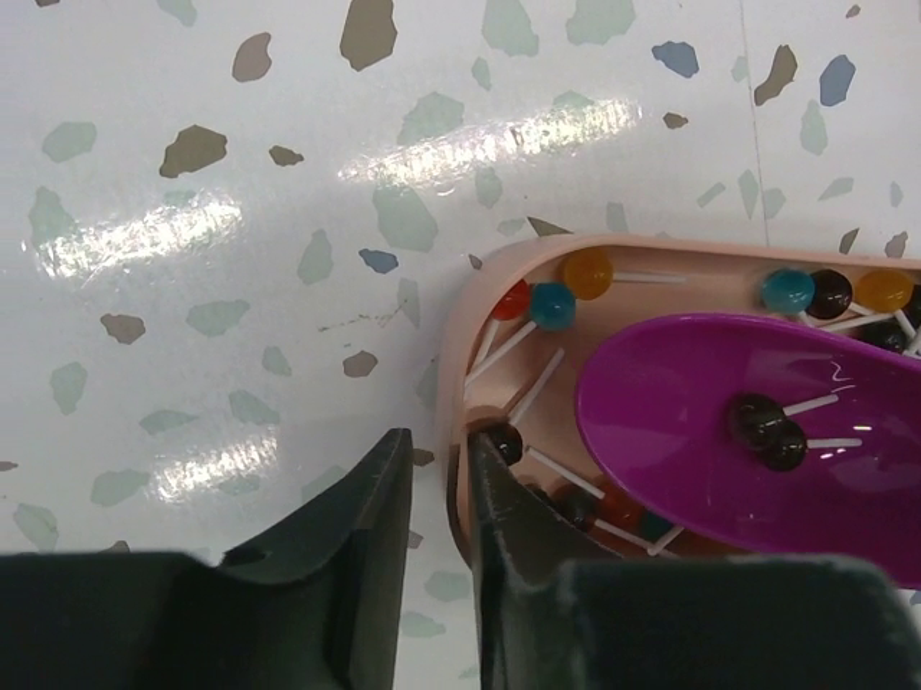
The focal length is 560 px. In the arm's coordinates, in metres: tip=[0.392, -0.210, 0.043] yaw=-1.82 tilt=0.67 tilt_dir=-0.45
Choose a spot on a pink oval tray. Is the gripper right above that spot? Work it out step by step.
Pink oval tray: at (458, 331)
Where the gripper would land: (429, 415)
Offset right in the image ≈ 0.006 m
Offset up in the image ≈ 0.027 m
Image right, in the arm's axes = (cos(yaw), sin(yaw)) = (cos(-1.82), sin(-1.82)) = (-0.247, -0.969)
Image up, in the arm's axes = (-sin(yaw), cos(yaw)) = (0.969, -0.247)
Move = offset right · image right + offset up · image up = 0.006 · (-0.247, -0.969) + 0.027 · (0.969, -0.247) = (0.025, -0.012) m
Goal = tip + move = (0.392, -0.210) + (0.025, -0.012) = (0.417, -0.222) m
Distance to move = √(0.025² + (-0.012)²) = 0.028 m
Lined up (within 0.02 m)? 0.028 ≥ 0.02, so no
